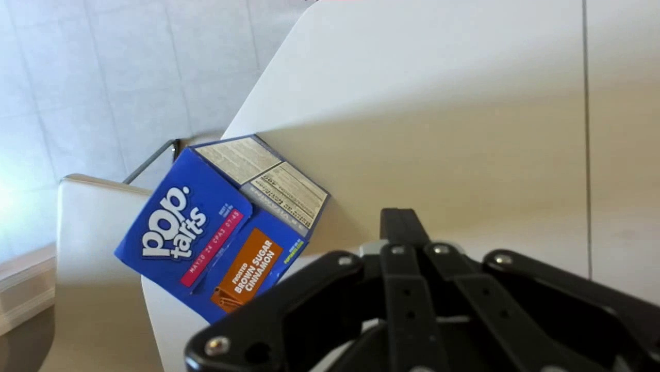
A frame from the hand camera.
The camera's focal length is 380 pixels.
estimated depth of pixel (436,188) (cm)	35.7
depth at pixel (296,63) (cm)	34.3
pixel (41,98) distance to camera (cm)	108.6
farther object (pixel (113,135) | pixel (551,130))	pixel (113,135)
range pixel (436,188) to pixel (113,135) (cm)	103.8
